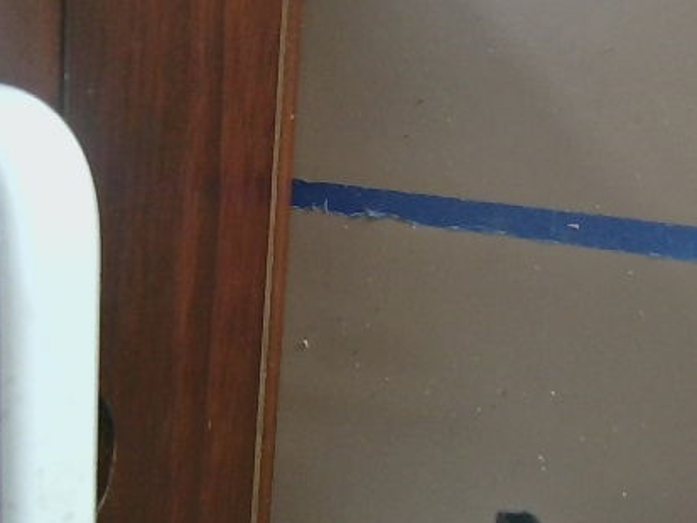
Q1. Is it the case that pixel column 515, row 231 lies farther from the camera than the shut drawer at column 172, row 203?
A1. yes

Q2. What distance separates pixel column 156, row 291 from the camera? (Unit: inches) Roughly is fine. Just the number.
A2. 8

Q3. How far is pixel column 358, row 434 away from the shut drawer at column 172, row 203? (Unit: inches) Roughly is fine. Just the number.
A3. 4

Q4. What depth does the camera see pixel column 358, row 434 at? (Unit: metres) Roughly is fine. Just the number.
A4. 0.26

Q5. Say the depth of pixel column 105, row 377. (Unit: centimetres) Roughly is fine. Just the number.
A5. 18

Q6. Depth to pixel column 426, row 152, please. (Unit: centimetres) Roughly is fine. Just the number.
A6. 24

